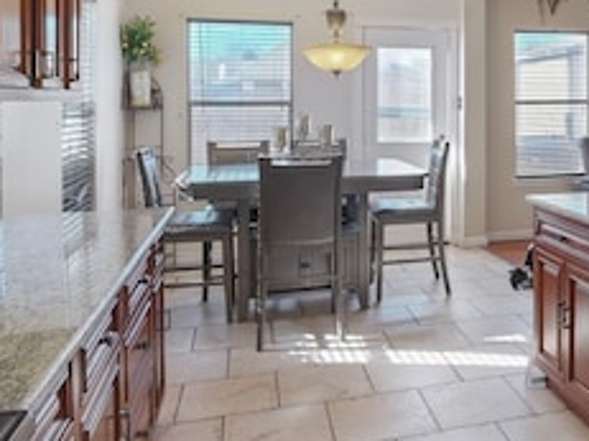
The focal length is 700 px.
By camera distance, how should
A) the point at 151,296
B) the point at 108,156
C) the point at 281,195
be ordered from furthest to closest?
1. the point at 108,156
2. the point at 281,195
3. the point at 151,296

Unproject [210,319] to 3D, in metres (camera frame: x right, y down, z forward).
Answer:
(-0.44, 0.56, 4.71)

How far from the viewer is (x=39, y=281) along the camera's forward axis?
2.11 m

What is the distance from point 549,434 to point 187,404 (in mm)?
1586

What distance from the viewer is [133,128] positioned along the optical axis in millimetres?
6071

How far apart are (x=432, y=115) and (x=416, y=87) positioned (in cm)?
29

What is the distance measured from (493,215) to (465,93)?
4.06 ft

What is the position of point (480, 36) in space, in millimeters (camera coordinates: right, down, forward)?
(1634, -1626, 5957)

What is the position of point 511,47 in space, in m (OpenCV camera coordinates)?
(2.02, -1.63, 6.28)

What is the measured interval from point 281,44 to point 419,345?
10.3ft

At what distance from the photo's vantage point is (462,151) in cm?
613

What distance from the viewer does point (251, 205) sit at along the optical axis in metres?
4.50

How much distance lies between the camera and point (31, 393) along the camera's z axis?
4.44 ft

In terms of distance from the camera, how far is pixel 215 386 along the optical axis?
12.0 ft

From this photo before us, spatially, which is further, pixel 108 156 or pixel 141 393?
pixel 108 156

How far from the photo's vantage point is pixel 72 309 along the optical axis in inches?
71.5

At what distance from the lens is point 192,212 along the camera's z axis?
5153mm

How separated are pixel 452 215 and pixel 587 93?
6.05 ft

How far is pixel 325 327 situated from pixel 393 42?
112 inches

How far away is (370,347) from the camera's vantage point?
13.1 ft

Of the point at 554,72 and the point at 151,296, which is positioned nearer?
the point at 151,296

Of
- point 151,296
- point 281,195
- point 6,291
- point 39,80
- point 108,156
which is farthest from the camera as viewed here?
point 108,156

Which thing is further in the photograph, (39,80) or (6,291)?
(39,80)
